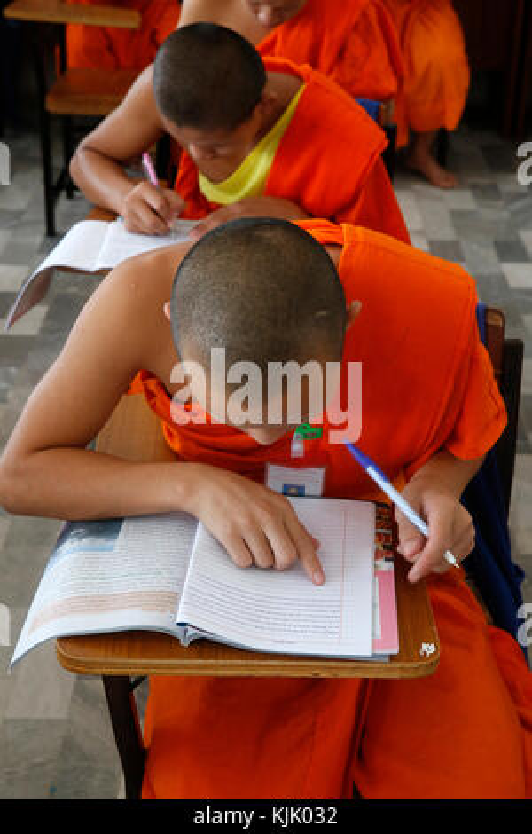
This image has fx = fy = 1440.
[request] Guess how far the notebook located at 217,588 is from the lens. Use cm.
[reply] 139.4 cm.
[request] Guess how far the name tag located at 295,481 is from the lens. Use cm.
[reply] 161.1 cm.
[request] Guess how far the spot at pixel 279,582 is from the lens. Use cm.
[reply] 141.9 cm.
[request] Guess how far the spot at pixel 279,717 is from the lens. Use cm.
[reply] 158.8 cm.
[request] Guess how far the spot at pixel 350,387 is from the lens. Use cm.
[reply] 160.4 cm.
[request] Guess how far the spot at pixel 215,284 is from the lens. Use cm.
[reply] 133.5 cm.
